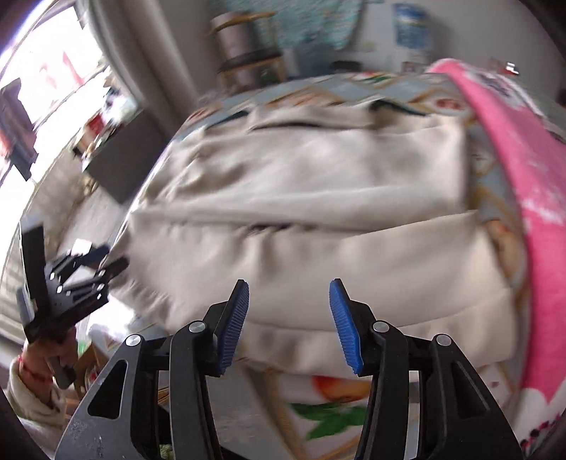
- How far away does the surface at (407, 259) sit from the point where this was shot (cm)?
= 16.1
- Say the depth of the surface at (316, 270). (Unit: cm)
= 18.3
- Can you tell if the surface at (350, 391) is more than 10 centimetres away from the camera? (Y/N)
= Y
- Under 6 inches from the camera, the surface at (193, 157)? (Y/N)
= N
